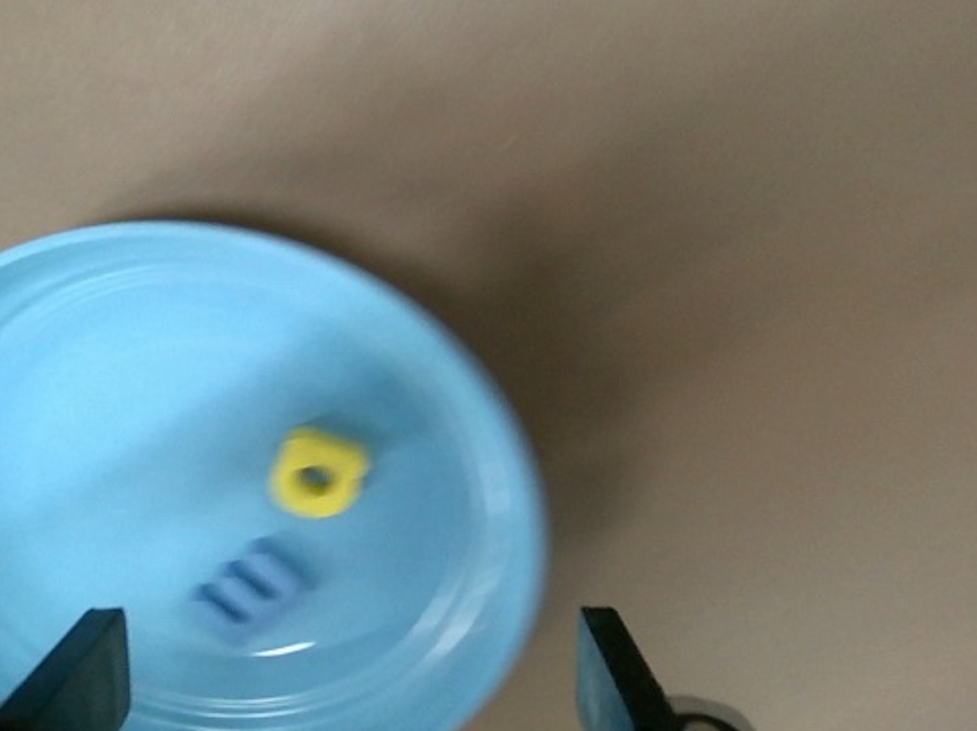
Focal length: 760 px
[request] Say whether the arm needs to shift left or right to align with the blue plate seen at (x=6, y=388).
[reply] left
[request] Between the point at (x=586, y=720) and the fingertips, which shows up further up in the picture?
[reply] the fingertips
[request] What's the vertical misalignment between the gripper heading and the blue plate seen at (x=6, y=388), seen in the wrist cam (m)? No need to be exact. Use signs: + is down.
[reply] -0.04
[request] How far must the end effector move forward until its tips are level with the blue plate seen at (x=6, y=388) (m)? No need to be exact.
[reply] 0.05
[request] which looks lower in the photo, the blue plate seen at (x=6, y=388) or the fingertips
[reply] the fingertips
